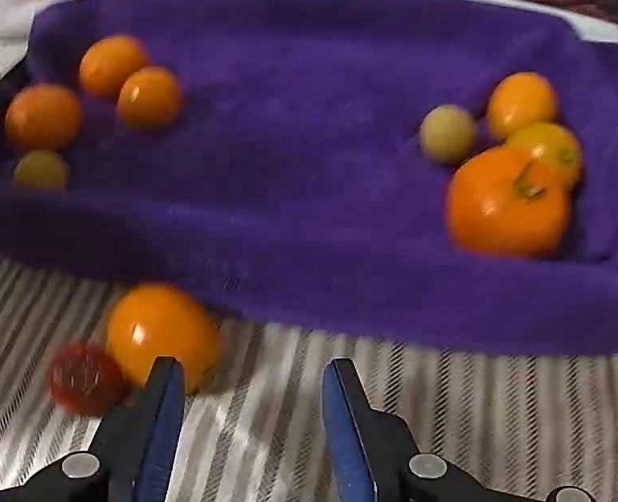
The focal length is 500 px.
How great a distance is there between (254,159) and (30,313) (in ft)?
0.39

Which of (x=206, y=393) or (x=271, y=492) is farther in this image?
(x=206, y=393)

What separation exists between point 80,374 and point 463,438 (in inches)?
4.69

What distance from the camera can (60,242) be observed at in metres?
0.17

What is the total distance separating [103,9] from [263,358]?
28.9 centimetres

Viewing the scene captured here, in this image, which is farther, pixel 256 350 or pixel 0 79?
pixel 0 79

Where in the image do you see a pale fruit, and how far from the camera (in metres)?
(449,132), 0.200 metres

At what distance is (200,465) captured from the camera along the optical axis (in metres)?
0.14

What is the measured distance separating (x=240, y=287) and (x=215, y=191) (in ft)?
0.21

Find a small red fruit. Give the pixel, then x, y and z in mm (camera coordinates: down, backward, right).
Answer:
(86, 381), at (40, -137, -67)

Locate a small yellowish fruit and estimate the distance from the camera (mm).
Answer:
(42,170), 196 mm

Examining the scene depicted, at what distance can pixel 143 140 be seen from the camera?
235 millimetres

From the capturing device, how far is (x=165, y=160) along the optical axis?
22.4 cm

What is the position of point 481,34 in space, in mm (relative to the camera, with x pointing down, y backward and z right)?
(-126, -261, 105)

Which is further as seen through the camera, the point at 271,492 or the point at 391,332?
the point at 391,332

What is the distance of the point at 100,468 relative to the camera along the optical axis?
0.07m

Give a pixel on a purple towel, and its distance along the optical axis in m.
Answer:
[307,86], 0.257 m

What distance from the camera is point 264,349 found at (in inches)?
6.46

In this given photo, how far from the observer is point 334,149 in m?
0.22

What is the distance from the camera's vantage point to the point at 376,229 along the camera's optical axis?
190 mm

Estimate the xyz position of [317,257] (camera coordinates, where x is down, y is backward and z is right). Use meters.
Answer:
(0.002, -0.146, 0.003)
